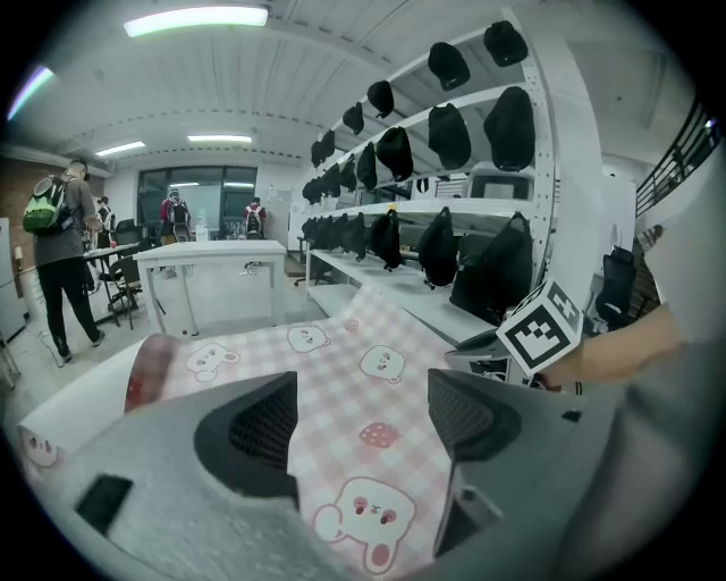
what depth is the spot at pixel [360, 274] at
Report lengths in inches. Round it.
That's 40 in.
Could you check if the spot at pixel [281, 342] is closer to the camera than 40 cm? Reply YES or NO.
YES.
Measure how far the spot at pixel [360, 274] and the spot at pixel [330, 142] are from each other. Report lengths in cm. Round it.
That's roughly 121 cm.
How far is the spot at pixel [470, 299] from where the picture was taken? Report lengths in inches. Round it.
Approximately 25 in.
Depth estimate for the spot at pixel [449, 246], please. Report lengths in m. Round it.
The camera is 0.48 m from the spot at pixel [449, 246].
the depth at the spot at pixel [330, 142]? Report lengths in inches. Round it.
46 in from the camera.
